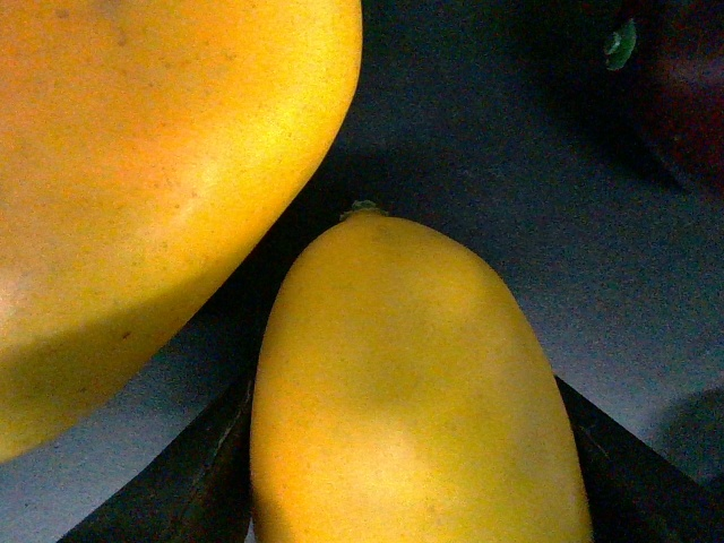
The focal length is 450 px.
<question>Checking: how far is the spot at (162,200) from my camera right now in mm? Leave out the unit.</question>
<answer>60</answer>
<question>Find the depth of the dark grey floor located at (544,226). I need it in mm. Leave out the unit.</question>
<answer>118</answer>
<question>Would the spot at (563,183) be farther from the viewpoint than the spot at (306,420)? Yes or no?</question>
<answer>yes</answer>
